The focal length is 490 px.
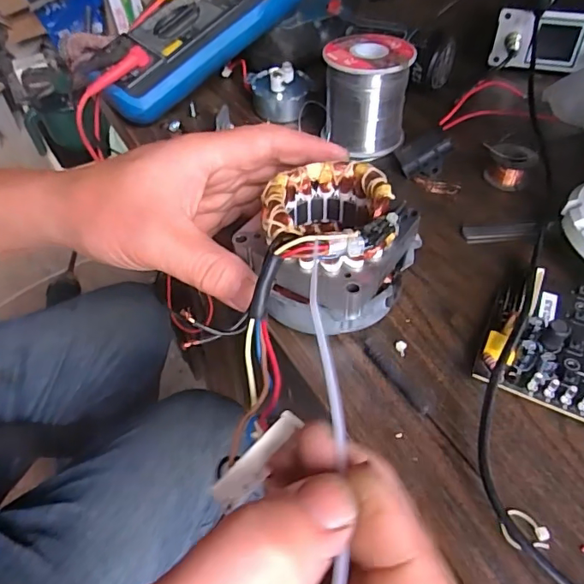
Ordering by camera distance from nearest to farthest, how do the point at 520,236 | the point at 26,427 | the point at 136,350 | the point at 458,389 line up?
the point at 458,389
the point at 520,236
the point at 26,427
the point at 136,350

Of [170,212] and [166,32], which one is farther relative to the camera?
[166,32]

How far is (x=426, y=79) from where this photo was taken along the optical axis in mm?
402

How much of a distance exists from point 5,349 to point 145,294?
0.517 feet

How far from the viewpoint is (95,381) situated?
21.68 inches

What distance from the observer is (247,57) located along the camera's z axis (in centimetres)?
43.3

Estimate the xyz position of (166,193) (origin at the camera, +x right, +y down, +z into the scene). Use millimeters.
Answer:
(-60, -47, 234)

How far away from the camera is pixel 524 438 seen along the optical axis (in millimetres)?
213

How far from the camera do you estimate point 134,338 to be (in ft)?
1.829

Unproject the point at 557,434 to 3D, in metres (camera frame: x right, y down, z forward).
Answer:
(0.114, 0.061, 0.214)

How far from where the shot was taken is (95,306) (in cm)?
55.5

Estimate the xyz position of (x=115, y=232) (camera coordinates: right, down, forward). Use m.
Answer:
(-0.082, -0.028, 0.227)

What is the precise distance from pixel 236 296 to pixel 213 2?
288mm

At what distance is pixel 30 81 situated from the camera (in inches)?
66.30

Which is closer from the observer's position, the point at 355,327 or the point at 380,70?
the point at 355,327

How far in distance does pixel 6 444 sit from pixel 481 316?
432 mm

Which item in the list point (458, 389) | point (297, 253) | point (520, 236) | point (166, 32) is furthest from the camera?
point (166, 32)

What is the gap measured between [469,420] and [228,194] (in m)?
0.169

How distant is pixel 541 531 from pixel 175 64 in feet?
1.214

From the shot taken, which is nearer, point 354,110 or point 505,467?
point 505,467

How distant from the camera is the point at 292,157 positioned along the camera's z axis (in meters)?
0.258

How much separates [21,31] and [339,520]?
2.466 meters

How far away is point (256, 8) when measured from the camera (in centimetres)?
37.3
